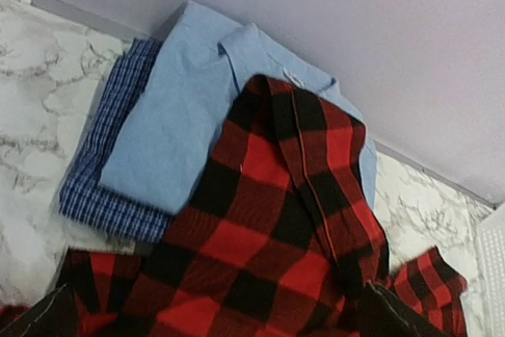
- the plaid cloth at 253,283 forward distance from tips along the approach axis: 12.4 cm
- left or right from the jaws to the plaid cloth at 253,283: Right
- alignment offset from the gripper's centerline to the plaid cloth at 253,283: Right 2.9 cm, then down 13.3 cm
